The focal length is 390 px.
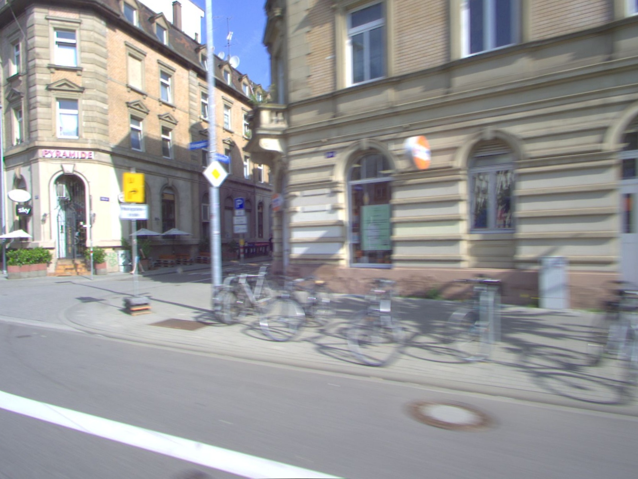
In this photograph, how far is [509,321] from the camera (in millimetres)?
7146

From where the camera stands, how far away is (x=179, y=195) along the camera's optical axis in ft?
84.0

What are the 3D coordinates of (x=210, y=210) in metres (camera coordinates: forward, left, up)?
(29.25, 8.24, 2.07)

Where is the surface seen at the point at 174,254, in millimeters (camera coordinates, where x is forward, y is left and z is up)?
(23567, 8905, -861)

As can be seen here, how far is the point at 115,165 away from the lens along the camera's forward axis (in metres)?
20.9

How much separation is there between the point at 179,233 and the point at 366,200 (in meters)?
12.6

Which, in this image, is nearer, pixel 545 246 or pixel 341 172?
pixel 545 246

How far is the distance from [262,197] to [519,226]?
29.1 metres

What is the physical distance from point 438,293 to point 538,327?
275cm

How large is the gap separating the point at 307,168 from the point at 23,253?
15254 mm

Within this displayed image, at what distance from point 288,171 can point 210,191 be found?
60.6 ft

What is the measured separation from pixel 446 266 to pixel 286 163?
5475mm

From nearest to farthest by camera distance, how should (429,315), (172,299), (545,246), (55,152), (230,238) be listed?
(429,315), (545,246), (172,299), (55,152), (230,238)

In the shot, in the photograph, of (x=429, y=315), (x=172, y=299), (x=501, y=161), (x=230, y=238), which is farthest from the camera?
(x=230, y=238)

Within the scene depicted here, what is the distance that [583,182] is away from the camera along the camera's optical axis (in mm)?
8051

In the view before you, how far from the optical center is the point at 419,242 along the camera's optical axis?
969 cm

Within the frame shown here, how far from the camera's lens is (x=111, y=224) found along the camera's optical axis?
20.5m

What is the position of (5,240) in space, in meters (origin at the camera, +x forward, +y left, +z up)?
(20.32, 16.92, -0.03)

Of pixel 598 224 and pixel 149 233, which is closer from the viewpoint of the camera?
pixel 598 224

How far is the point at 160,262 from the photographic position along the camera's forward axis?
78.0ft

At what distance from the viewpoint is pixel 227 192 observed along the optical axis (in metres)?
30.9

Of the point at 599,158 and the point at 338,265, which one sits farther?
the point at 338,265

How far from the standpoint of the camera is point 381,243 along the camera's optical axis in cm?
1082
